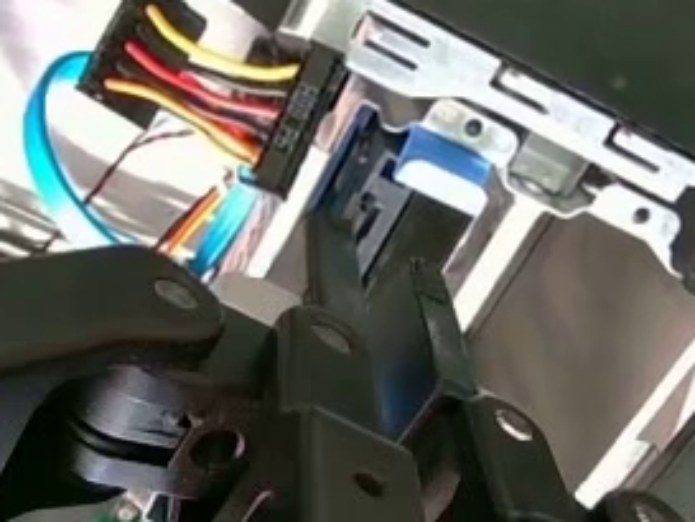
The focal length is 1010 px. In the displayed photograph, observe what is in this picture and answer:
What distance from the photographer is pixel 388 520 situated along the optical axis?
0.087 metres

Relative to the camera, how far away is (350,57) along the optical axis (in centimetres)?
16.6

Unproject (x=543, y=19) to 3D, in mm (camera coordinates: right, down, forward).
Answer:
(30, -37, 161)

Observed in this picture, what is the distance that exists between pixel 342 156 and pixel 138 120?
39 mm

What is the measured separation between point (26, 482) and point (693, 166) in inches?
4.83

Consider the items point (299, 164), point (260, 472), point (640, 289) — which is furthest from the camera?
point (640, 289)

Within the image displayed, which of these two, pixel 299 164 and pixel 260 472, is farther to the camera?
pixel 299 164

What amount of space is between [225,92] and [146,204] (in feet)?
0.589

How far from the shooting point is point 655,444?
198 millimetres

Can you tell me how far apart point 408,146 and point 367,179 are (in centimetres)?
1.1

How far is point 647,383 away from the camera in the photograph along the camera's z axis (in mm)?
212

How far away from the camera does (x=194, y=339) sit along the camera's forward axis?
11.2cm

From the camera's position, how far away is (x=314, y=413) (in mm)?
98

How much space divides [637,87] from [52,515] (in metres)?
0.111

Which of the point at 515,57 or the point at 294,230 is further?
the point at 294,230

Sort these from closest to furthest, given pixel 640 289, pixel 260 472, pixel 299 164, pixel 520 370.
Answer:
pixel 260 472, pixel 299 164, pixel 640 289, pixel 520 370

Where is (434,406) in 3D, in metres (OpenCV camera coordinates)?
(0.011, 0.019, 0.133)

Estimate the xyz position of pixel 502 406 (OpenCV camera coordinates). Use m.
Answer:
(0.021, 0.020, 0.138)

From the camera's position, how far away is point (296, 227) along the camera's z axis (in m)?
0.202

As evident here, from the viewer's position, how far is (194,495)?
115mm

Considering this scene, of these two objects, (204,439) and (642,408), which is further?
(642,408)

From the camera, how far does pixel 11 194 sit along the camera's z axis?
0.353m
